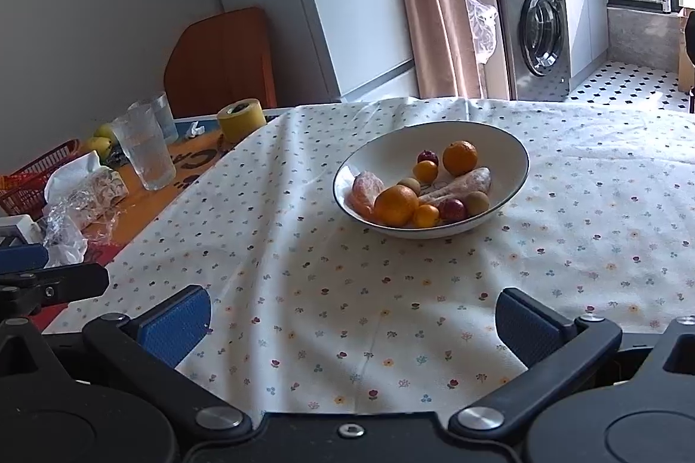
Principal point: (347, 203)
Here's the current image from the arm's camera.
Measured from the camera, what are the coordinates of the yellow tape roll along x right, y down, z forward? Please use centimeters.
(-18.8, -11.1, 73.7)

